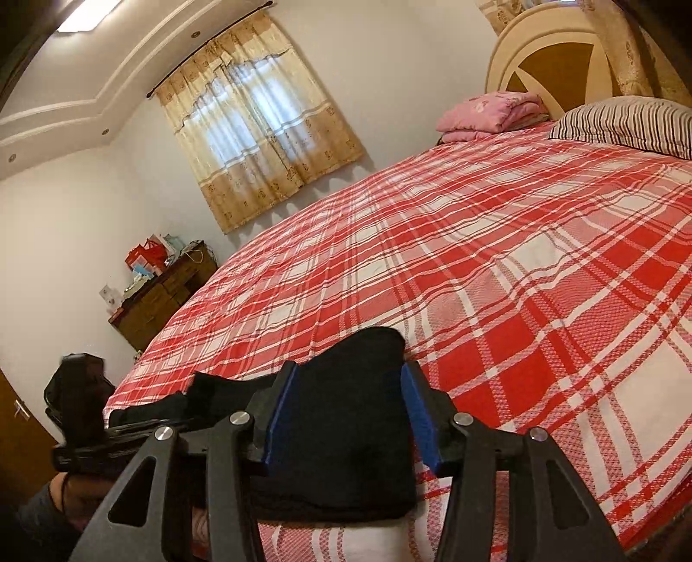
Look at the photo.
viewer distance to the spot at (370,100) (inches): 71.1
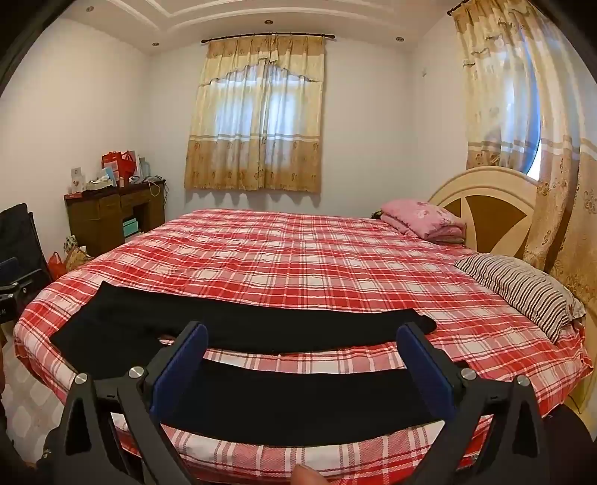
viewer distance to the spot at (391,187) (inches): 92.3
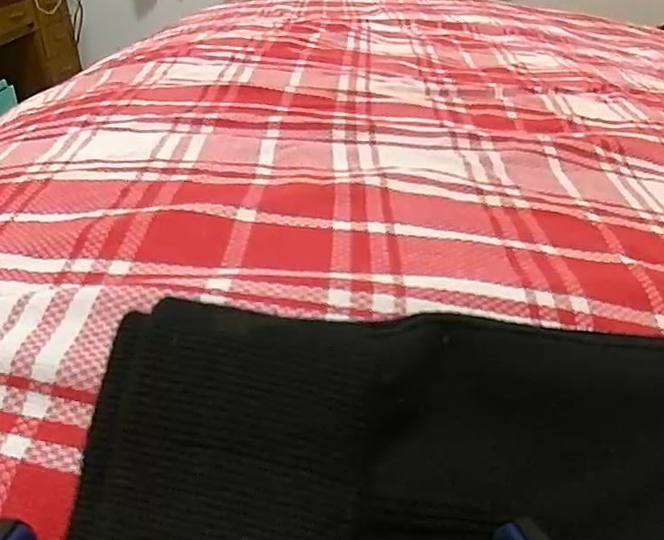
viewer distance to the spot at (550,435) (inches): 4.6
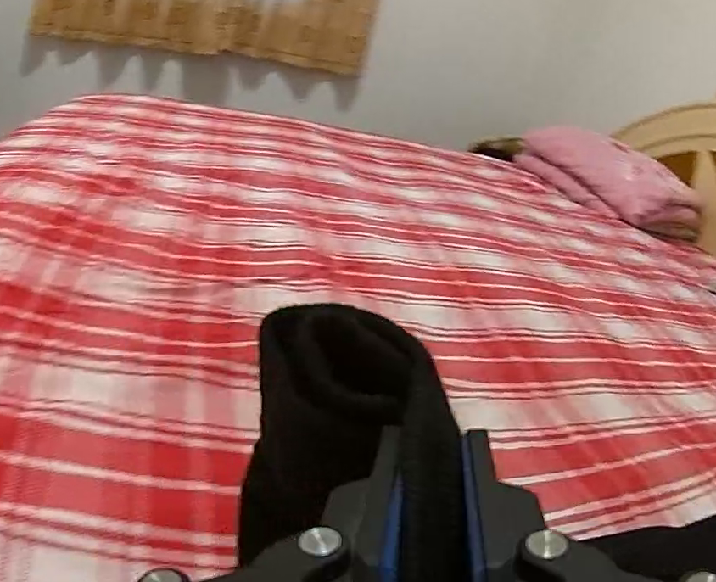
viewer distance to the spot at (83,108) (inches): 42.8
